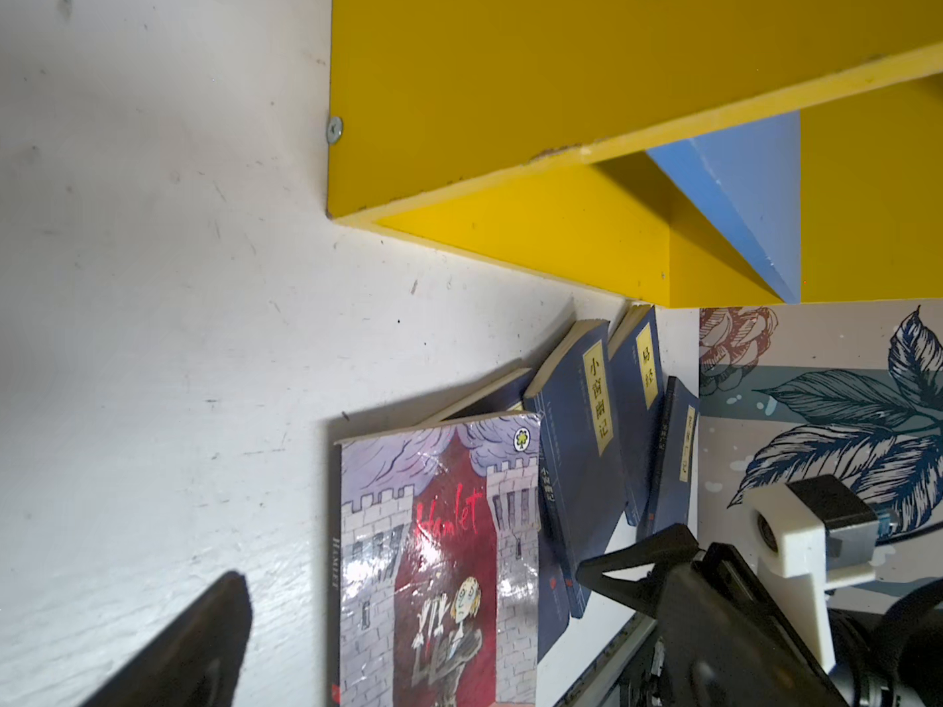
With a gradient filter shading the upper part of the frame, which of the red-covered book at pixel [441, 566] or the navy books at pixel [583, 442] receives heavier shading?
The navy books.
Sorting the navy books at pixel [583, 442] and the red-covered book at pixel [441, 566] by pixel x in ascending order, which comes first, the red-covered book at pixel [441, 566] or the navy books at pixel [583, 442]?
The red-covered book.
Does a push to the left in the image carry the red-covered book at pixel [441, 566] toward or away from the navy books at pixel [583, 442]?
Away from.
